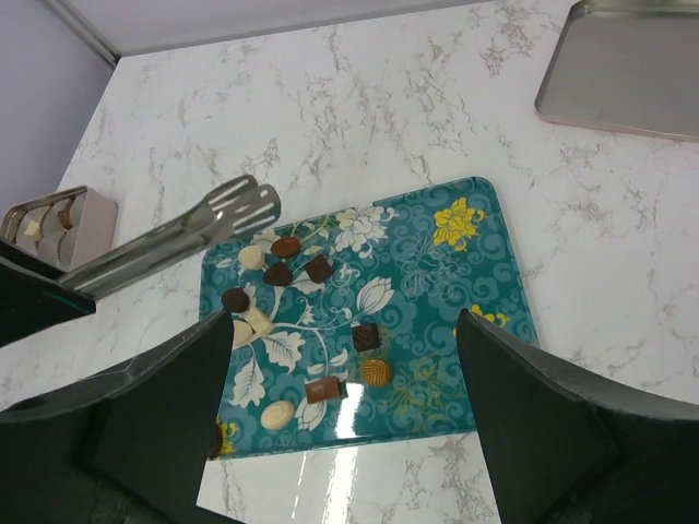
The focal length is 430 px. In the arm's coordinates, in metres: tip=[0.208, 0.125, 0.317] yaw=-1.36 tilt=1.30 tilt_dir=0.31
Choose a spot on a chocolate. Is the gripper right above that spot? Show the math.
Chocolate: at (326, 388)
Spot straight below the gripper: (451, 405)
Error right in the image: about -0.122 m
Error up in the image: about 0.021 m
Image right, in the arm's axes = (cos(yaw), sin(yaw)) = (cos(-1.36), sin(-1.36)) = (0.209, -0.978)
Image up, in the arm's axes = (-sin(yaw), cos(yaw)) = (0.978, 0.209)
Move = error right * image right + error up * image up = -0.122 * (0.209, -0.978) + 0.021 * (0.978, 0.209) = (-0.005, 0.124) m
Target = tip + move = (0.208, 0.125) + (-0.005, 0.124) = (0.203, 0.249) m
Length of the move = sqrt((-0.005)^2 + 0.124^2) = 0.124 m
Lined up (within 0.02 m)? 0.124 >= 0.02, so no
